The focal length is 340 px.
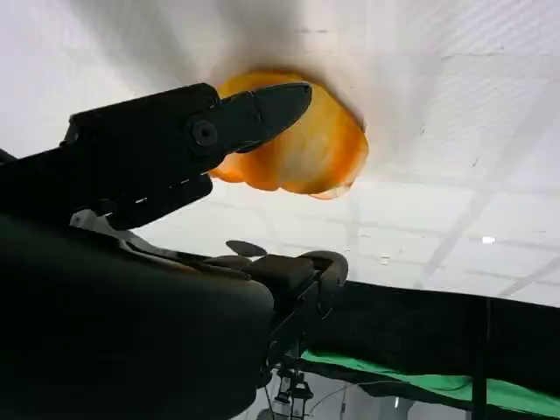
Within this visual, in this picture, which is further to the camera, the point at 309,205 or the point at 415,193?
the point at 309,205

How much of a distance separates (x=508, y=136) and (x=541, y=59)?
45 millimetres

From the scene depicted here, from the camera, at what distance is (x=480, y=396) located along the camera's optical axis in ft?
2.02

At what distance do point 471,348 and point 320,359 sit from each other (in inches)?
12.21

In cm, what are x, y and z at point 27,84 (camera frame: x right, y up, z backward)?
(-17.4, 8.9, -23.3)

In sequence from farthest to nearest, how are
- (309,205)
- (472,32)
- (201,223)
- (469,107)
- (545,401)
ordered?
(545,401) → (201,223) → (309,205) → (469,107) → (472,32)

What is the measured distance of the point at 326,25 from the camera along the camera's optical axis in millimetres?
144

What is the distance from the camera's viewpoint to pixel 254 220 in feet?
1.19

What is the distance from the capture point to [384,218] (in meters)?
0.29

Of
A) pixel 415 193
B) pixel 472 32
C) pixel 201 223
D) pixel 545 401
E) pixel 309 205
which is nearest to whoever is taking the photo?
pixel 472 32

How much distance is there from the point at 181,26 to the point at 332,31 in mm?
71

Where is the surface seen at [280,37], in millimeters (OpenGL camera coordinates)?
(0, 80, -154)

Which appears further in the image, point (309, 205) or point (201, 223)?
point (201, 223)

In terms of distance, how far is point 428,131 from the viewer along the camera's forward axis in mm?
185

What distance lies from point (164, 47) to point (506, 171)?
0.661 ft

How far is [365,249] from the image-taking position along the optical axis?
367mm

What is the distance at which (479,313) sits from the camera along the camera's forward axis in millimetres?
703

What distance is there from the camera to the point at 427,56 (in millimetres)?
146

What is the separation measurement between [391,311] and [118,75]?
722 mm

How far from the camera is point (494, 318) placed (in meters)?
0.70

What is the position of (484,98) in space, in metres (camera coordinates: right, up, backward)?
(0.094, 0.053, -0.157)

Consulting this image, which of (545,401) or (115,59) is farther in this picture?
(545,401)

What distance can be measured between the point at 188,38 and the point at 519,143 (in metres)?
0.17
